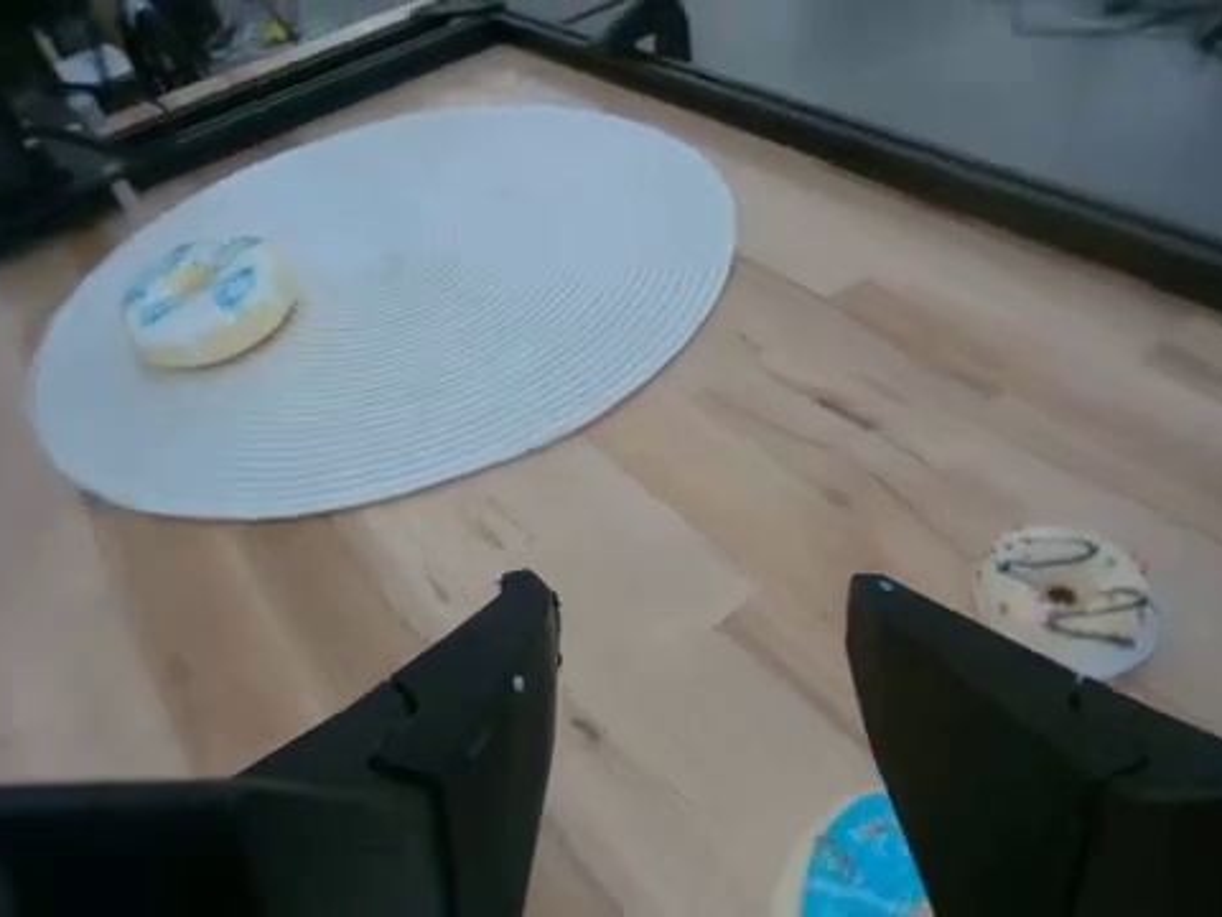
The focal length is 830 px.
Point to a blue donut. Don't guess: give "NOT_FOUND" if it isn't shown. Answer: 866,854
Locate a cream donut with one point. Don't guess: give "NOT_FOUND" if it isn't shown. Answer: 1062,599
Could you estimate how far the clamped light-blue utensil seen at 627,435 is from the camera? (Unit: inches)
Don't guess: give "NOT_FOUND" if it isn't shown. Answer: NOT_FOUND
Looking at the blue-and-white iced donut, how wide is it? (Unit: inches)
Don't guess: give "NOT_FOUND" if it isn't shown. Answer: around 3.0 inches
